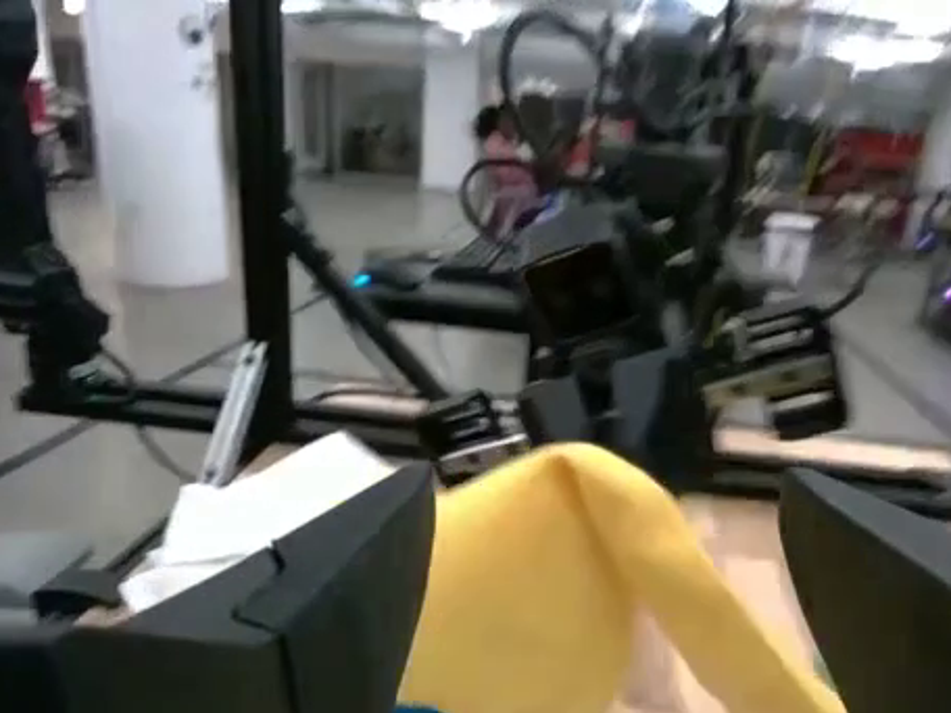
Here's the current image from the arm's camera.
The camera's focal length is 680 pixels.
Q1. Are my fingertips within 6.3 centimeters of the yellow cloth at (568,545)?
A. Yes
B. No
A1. B. No

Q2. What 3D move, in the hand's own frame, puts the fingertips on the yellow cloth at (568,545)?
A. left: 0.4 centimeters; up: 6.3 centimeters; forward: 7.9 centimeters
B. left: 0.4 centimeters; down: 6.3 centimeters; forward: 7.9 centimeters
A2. B. left: 0.4 centimeters; down: 6.3 centimeters; forward: 7.9 centimeters

